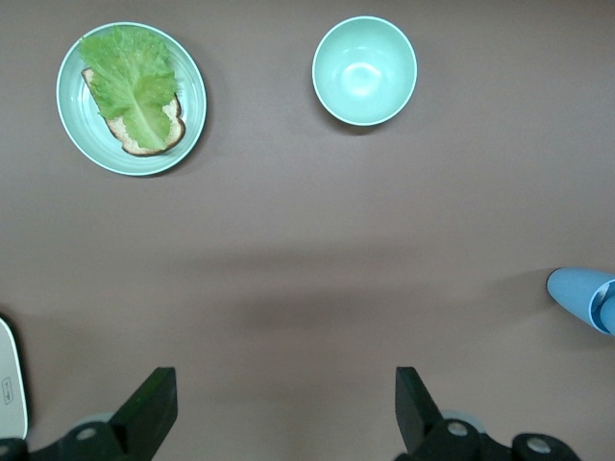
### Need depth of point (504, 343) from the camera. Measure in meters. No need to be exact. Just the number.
0.60

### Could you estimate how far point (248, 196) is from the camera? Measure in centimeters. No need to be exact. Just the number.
55

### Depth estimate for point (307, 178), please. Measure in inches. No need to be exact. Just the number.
21

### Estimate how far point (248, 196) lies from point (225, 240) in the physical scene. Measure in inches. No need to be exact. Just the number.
3

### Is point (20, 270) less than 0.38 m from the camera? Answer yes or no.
No

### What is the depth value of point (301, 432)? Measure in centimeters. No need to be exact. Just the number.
61

